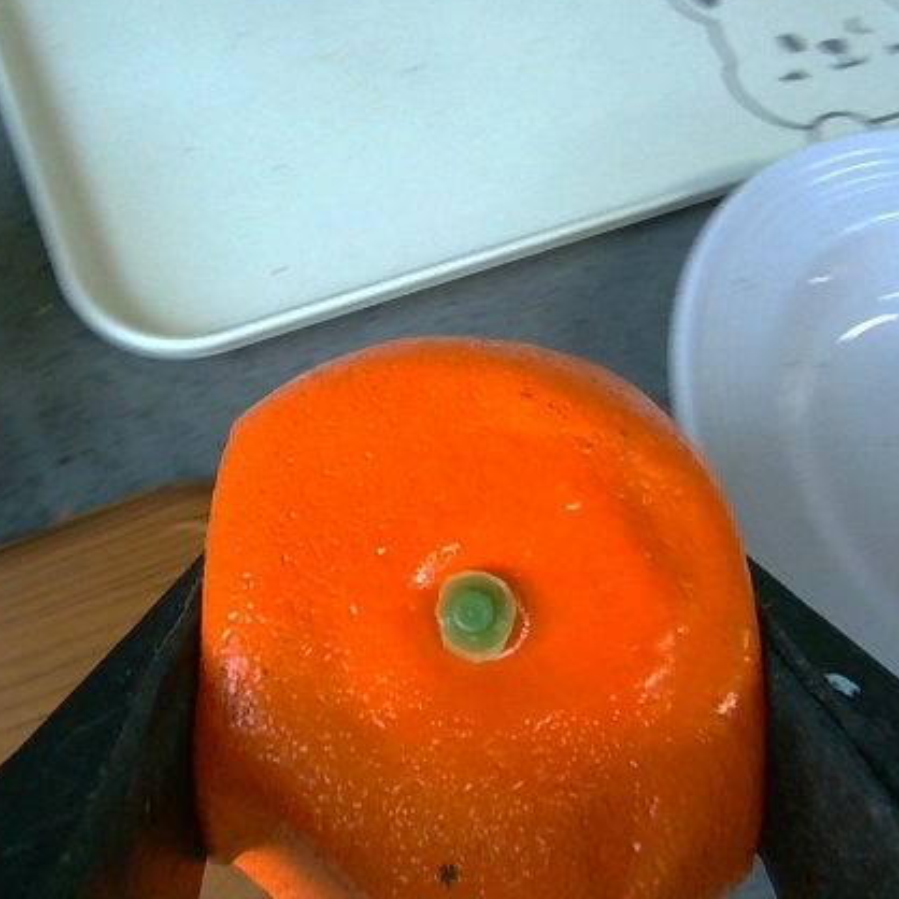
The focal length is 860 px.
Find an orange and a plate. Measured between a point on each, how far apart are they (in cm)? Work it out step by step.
Orange: pixel (577, 760), depth ≈ 7.4 cm
Plate: pixel (872, 327), depth ≈ 25.7 cm
Offset in the image plane ≈ 14.1 cm
Depth offset = 25.7 - 7.4 = 18.3 cm
Total distance = √(offset in the image plane² + depth offset²) = √(14.1² + 18.3²) = 23.1 cm
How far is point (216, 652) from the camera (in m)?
0.079
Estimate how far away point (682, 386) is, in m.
0.206
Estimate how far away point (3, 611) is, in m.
0.188
